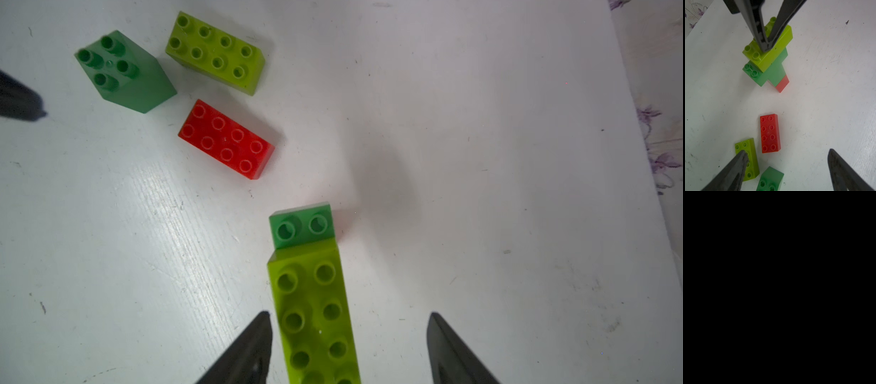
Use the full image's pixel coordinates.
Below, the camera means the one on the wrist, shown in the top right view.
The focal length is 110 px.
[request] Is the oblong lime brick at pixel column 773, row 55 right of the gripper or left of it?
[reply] Left
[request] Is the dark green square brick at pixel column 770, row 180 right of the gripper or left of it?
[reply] Left
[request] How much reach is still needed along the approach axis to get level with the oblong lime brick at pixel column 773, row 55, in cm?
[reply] 7.9 cm
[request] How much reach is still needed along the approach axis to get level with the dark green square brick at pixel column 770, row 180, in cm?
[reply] 2.9 cm
